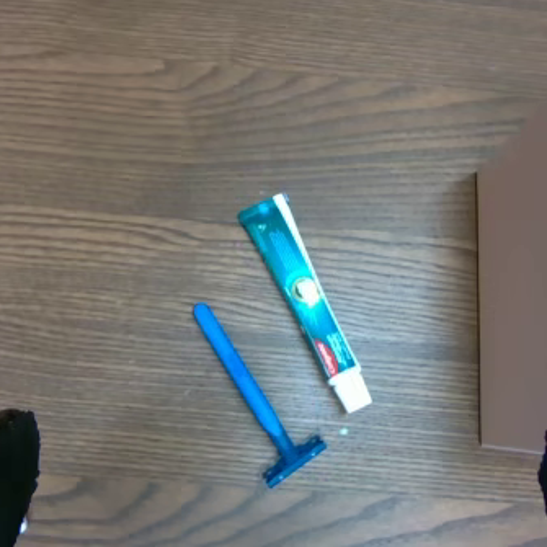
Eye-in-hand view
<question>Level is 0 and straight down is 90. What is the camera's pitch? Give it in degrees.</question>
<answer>Approximately 75 degrees.</answer>
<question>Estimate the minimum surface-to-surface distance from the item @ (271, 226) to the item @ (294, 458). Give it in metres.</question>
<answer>Approximately 0.023 meters.</answer>
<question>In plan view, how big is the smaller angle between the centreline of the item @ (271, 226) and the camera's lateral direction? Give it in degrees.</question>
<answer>Approximately 63 degrees.</answer>
